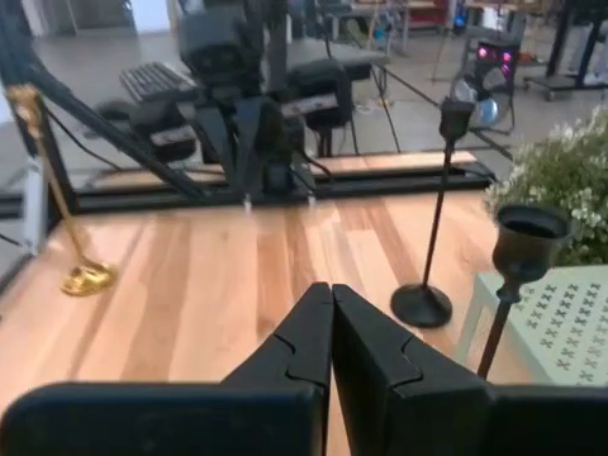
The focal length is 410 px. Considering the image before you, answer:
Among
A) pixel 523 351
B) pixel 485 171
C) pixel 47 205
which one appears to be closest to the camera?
pixel 523 351

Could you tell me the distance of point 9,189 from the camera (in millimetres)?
725

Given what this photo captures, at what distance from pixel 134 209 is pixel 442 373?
69.6 centimetres

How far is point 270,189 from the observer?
2.262ft

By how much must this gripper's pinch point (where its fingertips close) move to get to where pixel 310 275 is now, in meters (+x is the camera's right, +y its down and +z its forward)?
(0.001, 0.041, 0.416)

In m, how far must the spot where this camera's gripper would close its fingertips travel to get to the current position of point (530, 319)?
0.207

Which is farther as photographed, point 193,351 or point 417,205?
point 417,205

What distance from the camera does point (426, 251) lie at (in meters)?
0.565

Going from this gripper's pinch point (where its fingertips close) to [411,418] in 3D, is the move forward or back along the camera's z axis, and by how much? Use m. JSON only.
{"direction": "back", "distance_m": 0.055}

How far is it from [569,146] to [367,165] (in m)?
0.462

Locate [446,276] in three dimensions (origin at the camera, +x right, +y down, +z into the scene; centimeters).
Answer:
(17.7, 6.1, 51.8)

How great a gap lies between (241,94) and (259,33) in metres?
0.055

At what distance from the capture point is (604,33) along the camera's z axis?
3.979m

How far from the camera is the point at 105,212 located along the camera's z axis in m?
0.682

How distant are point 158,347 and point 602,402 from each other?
1.445ft

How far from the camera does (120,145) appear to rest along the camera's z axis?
24.49 inches

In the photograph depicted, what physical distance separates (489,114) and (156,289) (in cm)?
341.0

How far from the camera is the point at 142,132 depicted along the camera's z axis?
1.229 ft

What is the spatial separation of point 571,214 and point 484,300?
0.414 ft

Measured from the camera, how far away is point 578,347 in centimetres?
24.3

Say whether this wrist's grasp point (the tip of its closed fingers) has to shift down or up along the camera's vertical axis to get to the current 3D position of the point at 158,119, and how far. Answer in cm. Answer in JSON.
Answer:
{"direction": "up", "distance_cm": 11.8}

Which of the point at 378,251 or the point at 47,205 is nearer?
the point at 378,251

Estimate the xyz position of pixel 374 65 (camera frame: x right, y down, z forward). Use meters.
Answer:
(0.185, -0.431, 1.099)

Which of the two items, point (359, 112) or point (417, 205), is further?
point (359, 112)

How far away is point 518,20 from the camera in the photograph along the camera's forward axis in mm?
4147

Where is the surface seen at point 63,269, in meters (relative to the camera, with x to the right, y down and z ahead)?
(-0.327, 0.056, 0.549)

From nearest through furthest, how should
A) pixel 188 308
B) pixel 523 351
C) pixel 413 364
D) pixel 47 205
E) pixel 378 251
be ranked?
pixel 413 364 → pixel 523 351 → pixel 188 308 → pixel 378 251 → pixel 47 205
